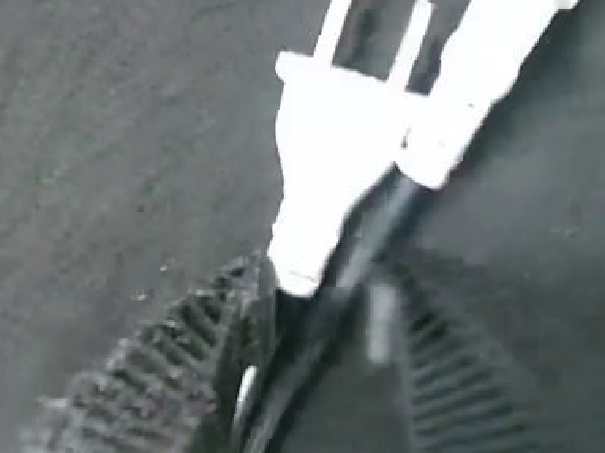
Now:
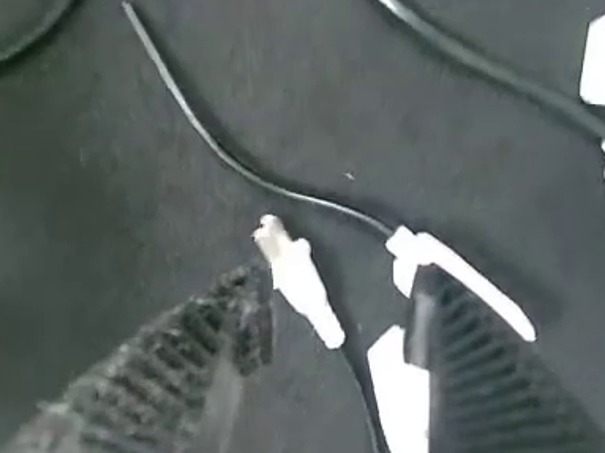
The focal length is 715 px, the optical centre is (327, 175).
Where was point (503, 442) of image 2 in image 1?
on the gripper
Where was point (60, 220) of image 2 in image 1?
out of view
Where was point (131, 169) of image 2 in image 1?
out of view
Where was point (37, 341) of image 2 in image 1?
out of view
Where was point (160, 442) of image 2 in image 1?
on the gripper
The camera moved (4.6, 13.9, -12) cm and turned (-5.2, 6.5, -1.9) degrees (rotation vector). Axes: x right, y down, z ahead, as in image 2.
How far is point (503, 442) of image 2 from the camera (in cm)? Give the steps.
Same point in image 1: it moves with the camera, so can't triangulate
Depth ~ 8.6 cm
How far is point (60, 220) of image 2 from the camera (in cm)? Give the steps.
Same point in image 1: out of view, so can't triangulate
Depth ~ 26.5 cm
